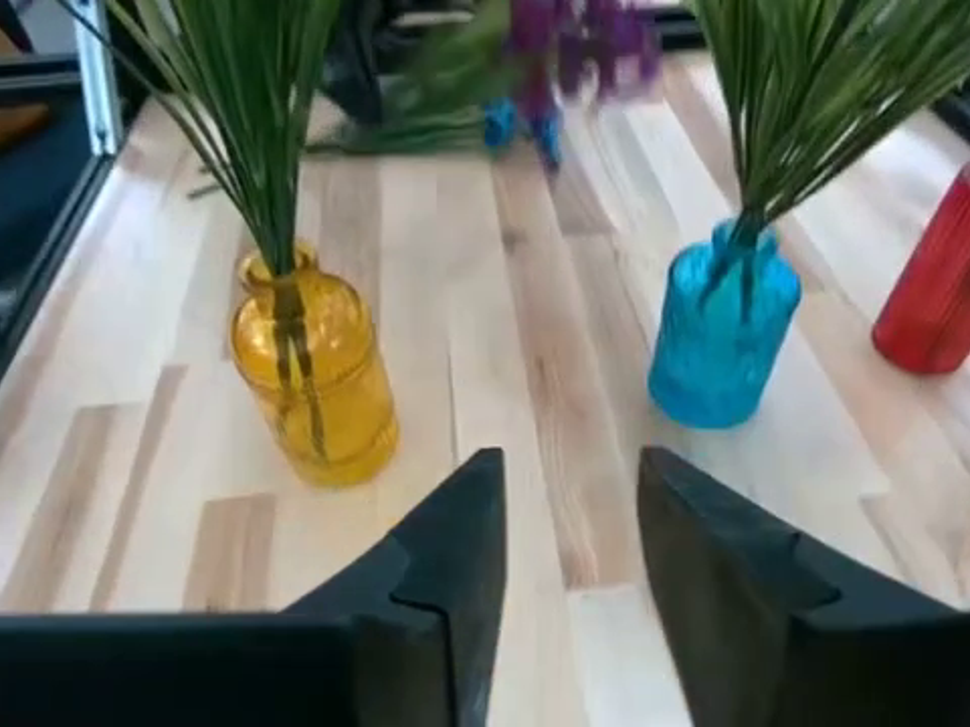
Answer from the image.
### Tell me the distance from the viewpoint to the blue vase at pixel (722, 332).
312 mm

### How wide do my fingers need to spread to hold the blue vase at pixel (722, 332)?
61 mm

